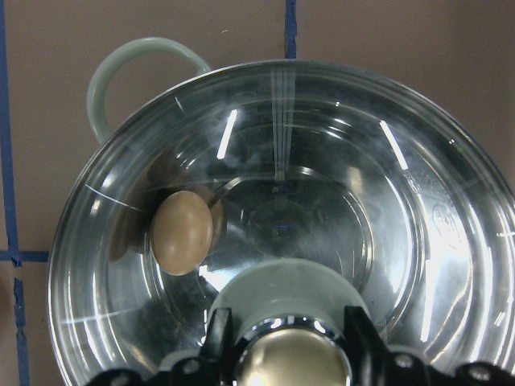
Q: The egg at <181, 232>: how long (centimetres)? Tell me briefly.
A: Somewhere around 5.6 cm.
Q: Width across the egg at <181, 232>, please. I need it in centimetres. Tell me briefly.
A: About 4.0 cm, judging by the image.
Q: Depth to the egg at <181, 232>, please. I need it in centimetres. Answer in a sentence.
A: I'd estimate 24.3 cm.
